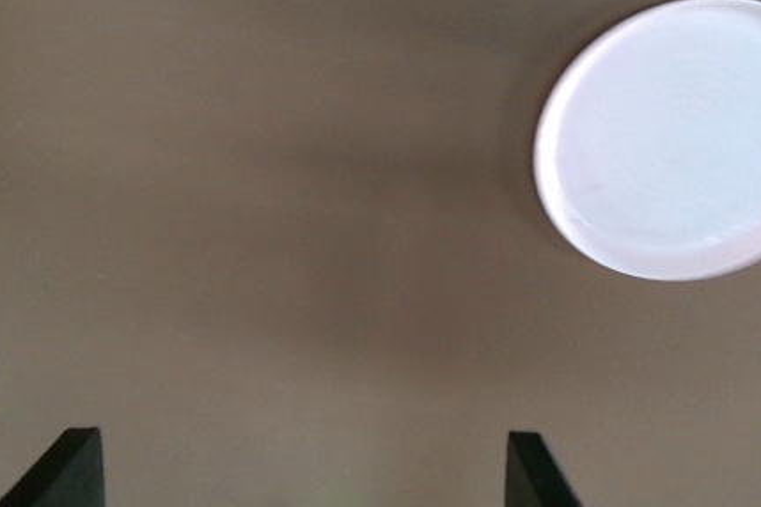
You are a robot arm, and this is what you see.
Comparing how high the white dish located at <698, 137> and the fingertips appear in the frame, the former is higher.
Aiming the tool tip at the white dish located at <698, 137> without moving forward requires 22.9 centimetres right and 6.7 centimetres up.
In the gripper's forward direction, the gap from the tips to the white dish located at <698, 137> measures 27.7 centimetres.
